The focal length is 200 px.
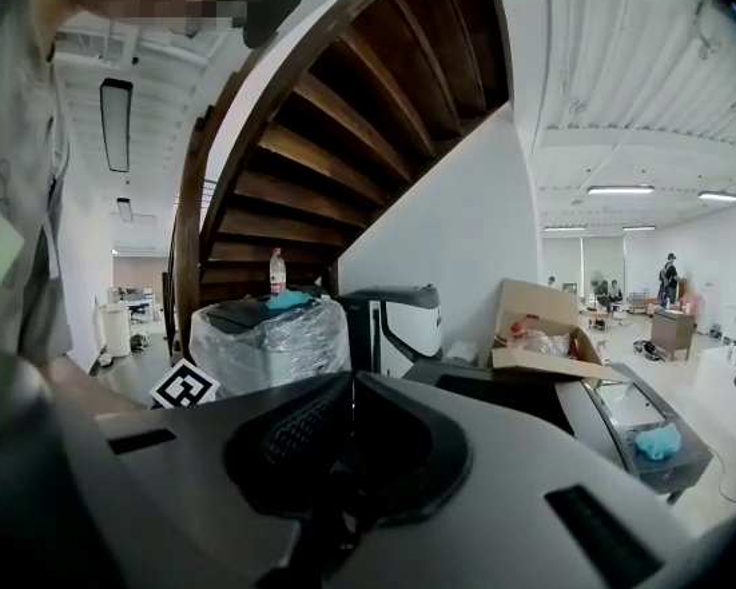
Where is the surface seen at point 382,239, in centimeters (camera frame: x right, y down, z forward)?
(13.5, -49.1, 176.5)

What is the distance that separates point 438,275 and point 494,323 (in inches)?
22.53

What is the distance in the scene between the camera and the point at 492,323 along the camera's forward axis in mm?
1423

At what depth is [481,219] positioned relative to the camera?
135.9 centimetres

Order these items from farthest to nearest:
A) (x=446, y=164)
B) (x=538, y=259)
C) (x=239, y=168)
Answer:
(x=446, y=164), (x=538, y=259), (x=239, y=168)

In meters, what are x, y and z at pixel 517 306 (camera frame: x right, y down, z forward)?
(1.032, 0.098, 1.234)

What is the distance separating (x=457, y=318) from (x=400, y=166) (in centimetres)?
124.9

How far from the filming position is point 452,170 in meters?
1.364

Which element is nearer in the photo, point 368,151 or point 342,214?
point 368,151

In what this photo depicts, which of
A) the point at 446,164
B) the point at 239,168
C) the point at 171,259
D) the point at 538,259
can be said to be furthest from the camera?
the point at 171,259

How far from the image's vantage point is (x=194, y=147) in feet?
2.897

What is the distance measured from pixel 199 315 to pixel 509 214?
1.947m

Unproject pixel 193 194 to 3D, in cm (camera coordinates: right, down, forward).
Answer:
(-112.4, -62.8, 93.9)

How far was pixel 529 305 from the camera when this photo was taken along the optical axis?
1.201 meters

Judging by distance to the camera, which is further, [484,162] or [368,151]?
[484,162]

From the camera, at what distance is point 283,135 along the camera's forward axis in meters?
0.749

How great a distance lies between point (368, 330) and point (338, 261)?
1.021m

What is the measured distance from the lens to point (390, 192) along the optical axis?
63.18 inches

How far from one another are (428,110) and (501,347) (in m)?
1.437

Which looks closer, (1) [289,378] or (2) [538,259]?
(1) [289,378]

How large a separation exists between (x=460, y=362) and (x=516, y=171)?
141.7 centimetres

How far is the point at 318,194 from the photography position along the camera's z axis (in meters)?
1.269

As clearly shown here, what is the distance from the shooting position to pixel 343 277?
2.052m
